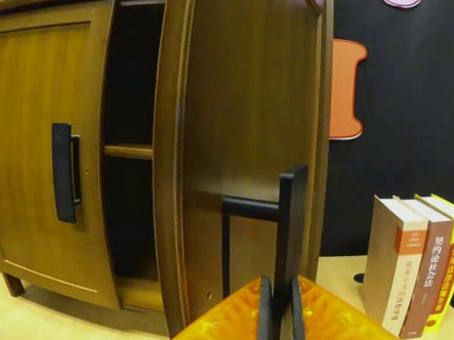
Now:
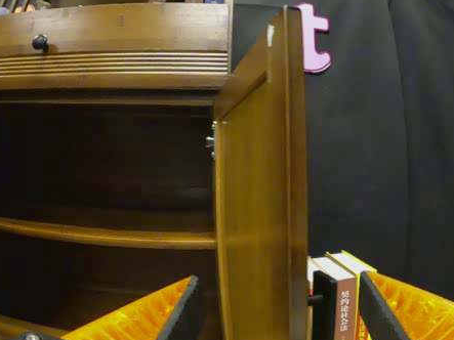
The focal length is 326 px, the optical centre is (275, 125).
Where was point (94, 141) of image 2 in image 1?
hidden
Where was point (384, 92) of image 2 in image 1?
out of view
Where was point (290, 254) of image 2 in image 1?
moved
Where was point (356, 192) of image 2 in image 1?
[443, 139]
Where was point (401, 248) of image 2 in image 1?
out of view
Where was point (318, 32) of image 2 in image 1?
out of view
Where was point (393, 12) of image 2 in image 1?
out of view
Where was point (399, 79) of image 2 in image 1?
out of view
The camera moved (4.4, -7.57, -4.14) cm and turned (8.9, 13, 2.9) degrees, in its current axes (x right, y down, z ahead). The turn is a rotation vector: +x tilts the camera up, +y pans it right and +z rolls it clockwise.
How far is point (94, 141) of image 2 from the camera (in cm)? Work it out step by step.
Same point in image 1: hidden, so can't triangulate
Depth ≈ 77.6 cm
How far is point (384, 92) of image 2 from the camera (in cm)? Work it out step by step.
Same point in image 1: out of view, so can't triangulate
Depth ≈ 118.3 cm
